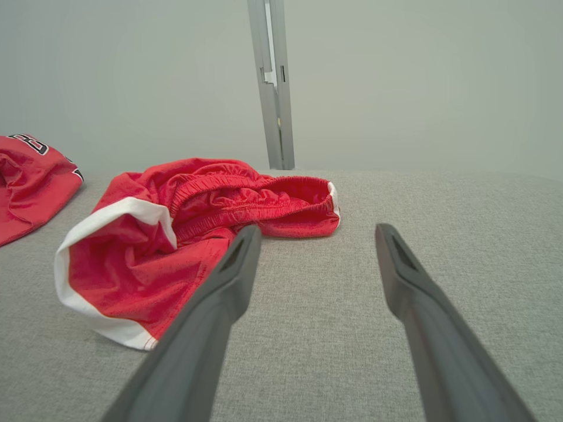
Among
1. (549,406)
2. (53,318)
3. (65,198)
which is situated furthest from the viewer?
(65,198)

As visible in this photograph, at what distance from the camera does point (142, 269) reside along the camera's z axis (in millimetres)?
230

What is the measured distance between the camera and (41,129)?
2.936ft

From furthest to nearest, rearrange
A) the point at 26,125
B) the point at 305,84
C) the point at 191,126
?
the point at 26,125 → the point at 191,126 → the point at 305,84

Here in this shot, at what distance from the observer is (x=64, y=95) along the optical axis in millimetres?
822

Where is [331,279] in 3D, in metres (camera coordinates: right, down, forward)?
(0.045, 0.062, 0.256)

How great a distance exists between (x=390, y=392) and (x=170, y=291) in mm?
173

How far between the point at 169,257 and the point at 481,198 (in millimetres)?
374

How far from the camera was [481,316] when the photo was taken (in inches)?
8.28

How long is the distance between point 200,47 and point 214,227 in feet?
1.889

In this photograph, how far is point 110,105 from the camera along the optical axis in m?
0.814

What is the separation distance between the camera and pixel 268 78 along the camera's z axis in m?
0.705

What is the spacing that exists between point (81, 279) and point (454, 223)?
353mm

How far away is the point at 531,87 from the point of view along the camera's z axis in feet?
1.932

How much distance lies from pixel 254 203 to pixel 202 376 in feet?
0.781

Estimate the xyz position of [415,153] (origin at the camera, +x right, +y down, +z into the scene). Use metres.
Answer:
(0.349, -0.148, 0.721)

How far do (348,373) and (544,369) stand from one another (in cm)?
13.2

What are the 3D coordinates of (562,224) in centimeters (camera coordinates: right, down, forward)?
(32.4, 1.5, 29.8)

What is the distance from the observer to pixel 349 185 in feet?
1.363

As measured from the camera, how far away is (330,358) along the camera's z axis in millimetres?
200

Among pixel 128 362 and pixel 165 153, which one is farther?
pixel 165 153

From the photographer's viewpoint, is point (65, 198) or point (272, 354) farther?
point (65, 198)

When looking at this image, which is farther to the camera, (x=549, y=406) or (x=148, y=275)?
(x=148, y=275)
